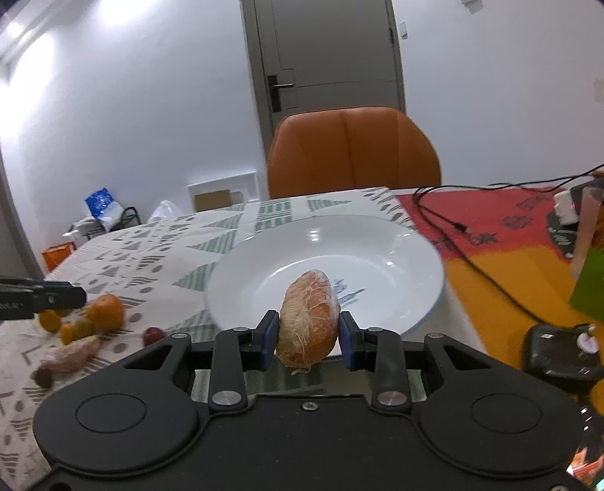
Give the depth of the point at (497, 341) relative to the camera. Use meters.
0.19 meters.
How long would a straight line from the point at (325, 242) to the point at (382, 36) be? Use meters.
1.67 meters.
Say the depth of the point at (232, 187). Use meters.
1.71 meters.
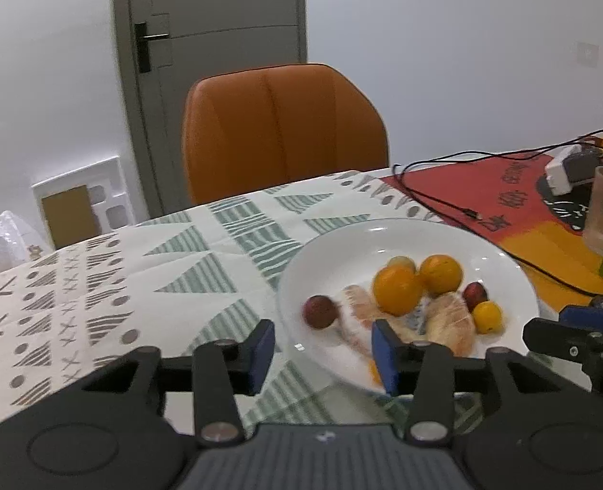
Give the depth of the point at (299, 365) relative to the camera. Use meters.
0.25 meters.
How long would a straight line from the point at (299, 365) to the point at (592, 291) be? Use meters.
0.32 meters.
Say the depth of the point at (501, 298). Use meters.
0.27 meters.
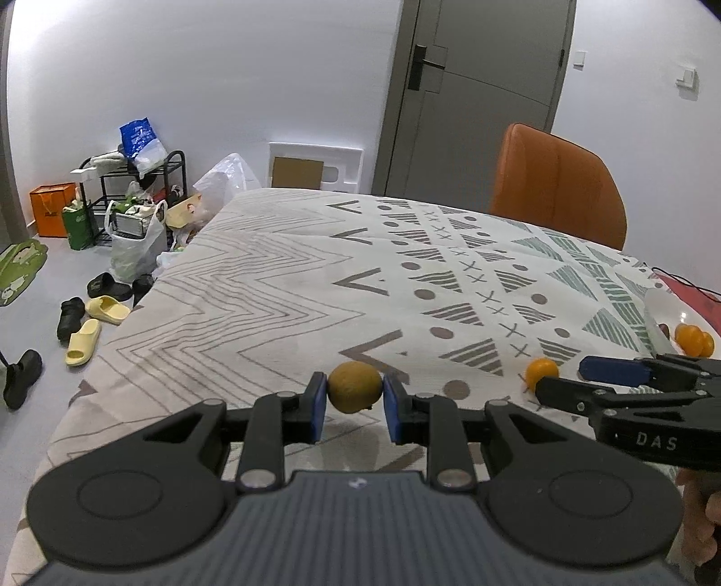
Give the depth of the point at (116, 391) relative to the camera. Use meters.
0.16 meters.
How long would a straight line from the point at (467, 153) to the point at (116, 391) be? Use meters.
1.75 meters.
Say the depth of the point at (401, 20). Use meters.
1.13 meters.
